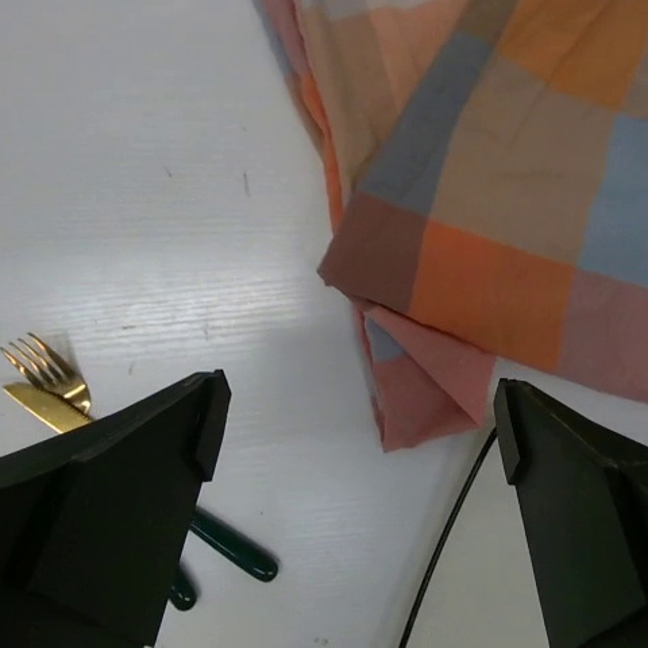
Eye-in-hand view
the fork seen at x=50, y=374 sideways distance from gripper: left by 19.0 centimeters
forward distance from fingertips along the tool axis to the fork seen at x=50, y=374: 9.4 centimeters
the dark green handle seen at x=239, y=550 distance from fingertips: 23.0 centimeters
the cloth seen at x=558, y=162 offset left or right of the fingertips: right by 11.7 centimeters
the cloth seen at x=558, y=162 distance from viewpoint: 33.2 centimeters
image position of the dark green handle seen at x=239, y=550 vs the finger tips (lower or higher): lower
